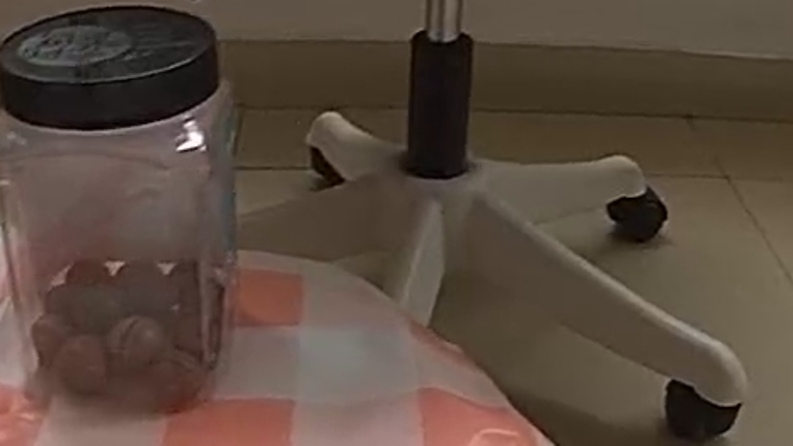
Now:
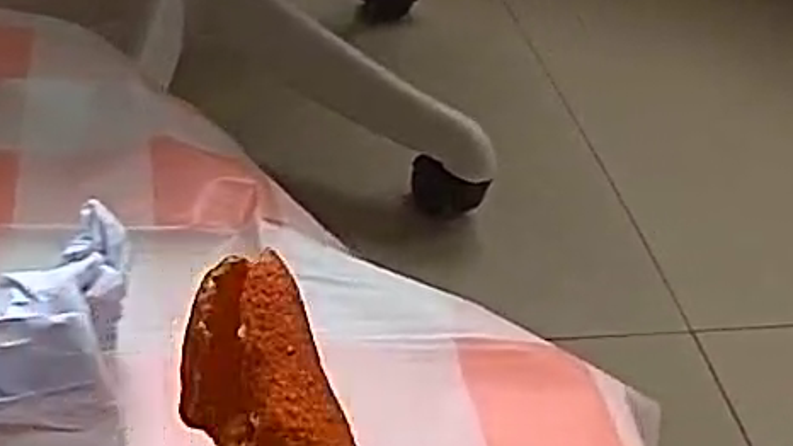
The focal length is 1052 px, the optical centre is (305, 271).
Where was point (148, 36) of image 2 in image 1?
[410, 269]
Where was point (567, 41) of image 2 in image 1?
out of view
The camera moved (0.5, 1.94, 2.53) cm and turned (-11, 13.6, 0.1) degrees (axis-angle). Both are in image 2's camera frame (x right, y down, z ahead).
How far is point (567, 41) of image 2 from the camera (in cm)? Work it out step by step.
Match in image 1: out of view, so can't triangulate
Depth: about 112.0 cm
